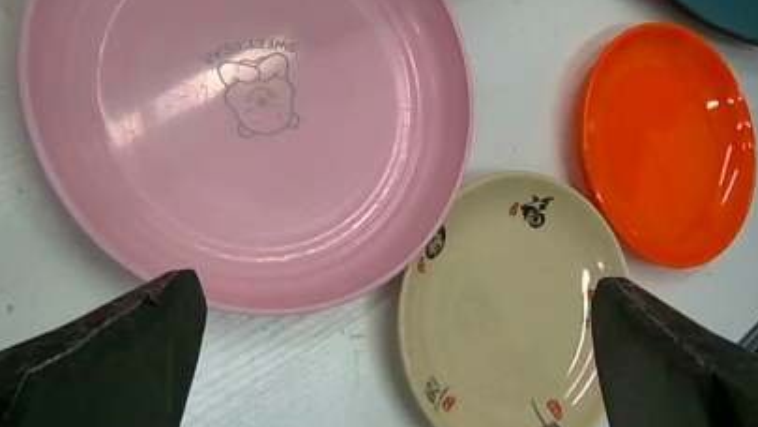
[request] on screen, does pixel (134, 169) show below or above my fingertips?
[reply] above
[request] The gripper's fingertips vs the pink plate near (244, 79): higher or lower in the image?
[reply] lower
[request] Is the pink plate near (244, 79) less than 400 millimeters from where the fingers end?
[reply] yes
